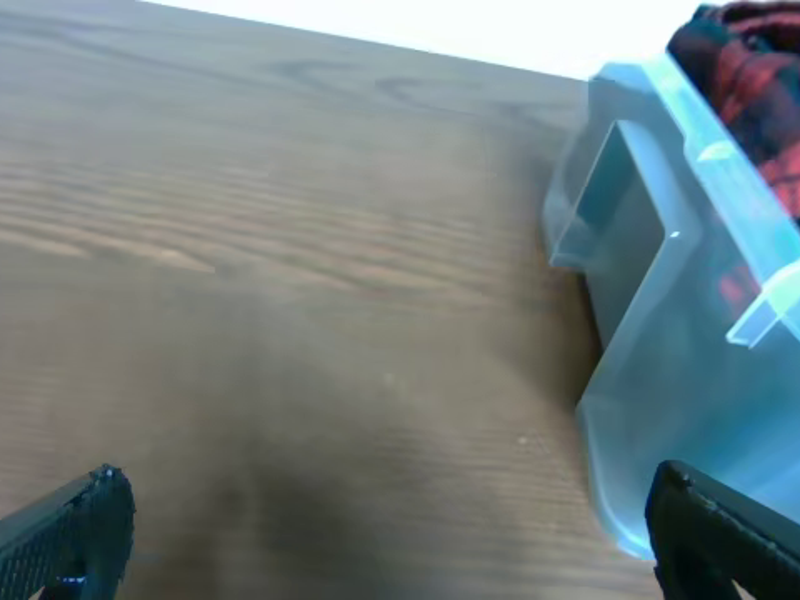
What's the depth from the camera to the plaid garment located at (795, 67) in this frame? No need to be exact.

9 inches

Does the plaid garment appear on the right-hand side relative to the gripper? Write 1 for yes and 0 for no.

1

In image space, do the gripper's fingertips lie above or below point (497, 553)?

above

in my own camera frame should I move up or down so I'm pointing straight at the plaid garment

up

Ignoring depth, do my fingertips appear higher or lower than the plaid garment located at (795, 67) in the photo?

lower

